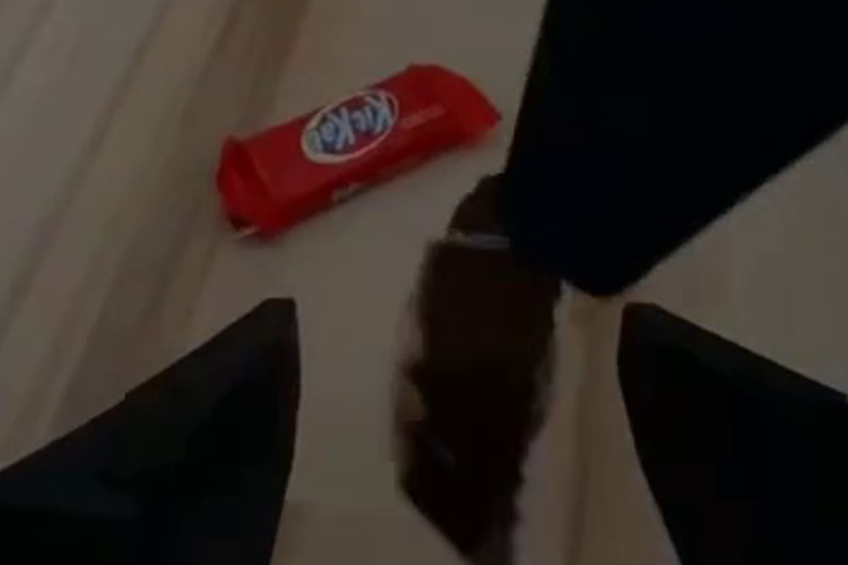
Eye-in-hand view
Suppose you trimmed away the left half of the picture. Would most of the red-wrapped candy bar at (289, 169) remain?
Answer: no
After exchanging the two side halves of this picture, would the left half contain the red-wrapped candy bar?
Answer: no
